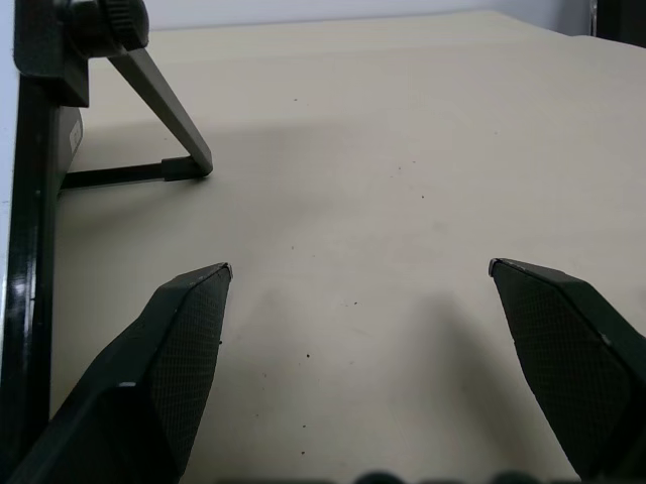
which is deeper the spot at pixel (290, 239) or the spot at pixel (267, 426)
Answer: the spot at pixel (290, 239)
Is the spot at pixel (109, 351) nearer the camera than the spot at pixel (204, 160) is?
Answer: yes
In three-dimensional space, how far apart are the spot at pixel (204, 160) and the spot at pixel (267, 426)?
Answer: 5.0 inches
Need depth of the spot at pixel (359, 464) from the camera.
Answer: 3.7 inches
What's the camera's distance to the spot at pixel (288, 439)?
Answer: 3.9 inches
